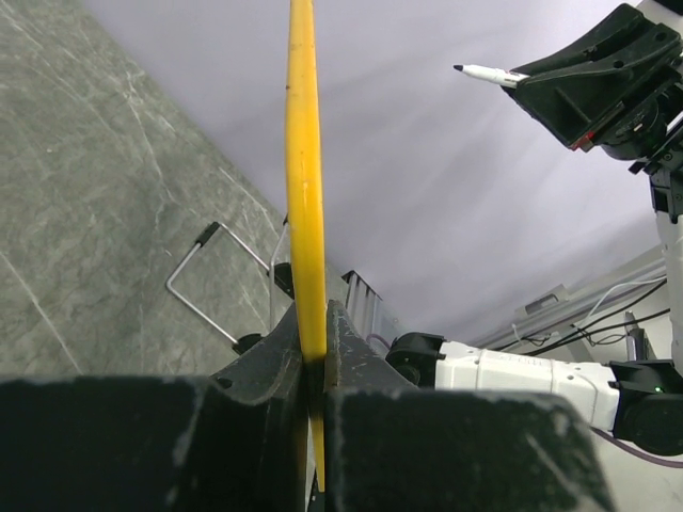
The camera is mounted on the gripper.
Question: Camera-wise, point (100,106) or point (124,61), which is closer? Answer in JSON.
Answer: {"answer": "point (100,106)"}

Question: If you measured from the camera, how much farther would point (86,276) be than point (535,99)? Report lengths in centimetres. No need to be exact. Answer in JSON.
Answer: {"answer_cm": 7}

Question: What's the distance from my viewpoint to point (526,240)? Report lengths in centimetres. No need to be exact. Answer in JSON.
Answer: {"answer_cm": 77}

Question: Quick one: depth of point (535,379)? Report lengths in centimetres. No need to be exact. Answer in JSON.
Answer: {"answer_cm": 47}

